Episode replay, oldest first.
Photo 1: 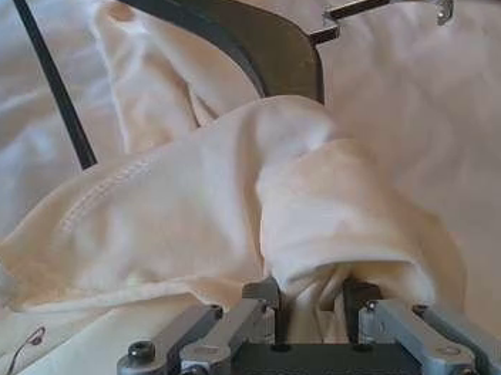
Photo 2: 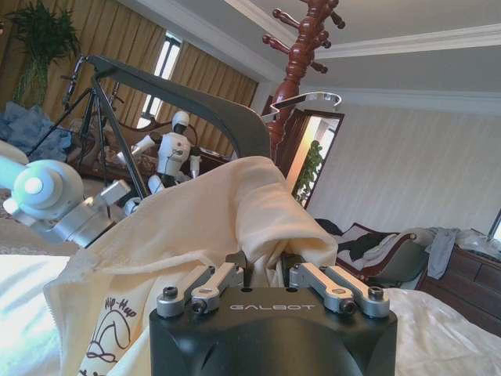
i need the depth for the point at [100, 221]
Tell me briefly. Roughly 49 centimeters.
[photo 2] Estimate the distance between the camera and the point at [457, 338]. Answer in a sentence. The camera is 112 centimeters from the point at [457, 338].
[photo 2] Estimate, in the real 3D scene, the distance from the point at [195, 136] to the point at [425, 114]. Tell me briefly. Around 346 centimeters, point to point.
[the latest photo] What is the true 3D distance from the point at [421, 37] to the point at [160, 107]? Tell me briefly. Roughly 370 centimeters in a straight line.
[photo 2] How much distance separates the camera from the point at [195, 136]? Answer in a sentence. The camera is 533 centimeters from the point at [195, 136].
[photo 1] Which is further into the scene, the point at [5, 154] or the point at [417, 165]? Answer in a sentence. The point at [417, 165] is further.
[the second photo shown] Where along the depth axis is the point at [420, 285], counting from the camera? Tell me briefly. Depth: 290 centimeters.
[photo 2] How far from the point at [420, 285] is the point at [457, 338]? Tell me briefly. 202 centimeters or so.
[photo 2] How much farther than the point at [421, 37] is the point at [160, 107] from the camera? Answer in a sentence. That's about 207 centimeters.
